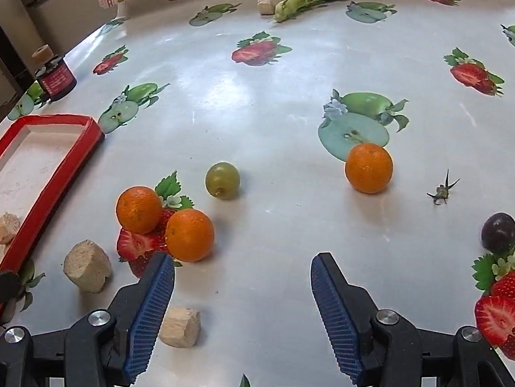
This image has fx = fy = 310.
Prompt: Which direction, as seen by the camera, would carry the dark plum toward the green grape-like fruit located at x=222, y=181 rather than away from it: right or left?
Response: left

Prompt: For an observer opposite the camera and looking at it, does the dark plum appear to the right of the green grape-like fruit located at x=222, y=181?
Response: no

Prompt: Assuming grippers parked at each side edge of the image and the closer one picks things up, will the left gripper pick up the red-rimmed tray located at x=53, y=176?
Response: yes

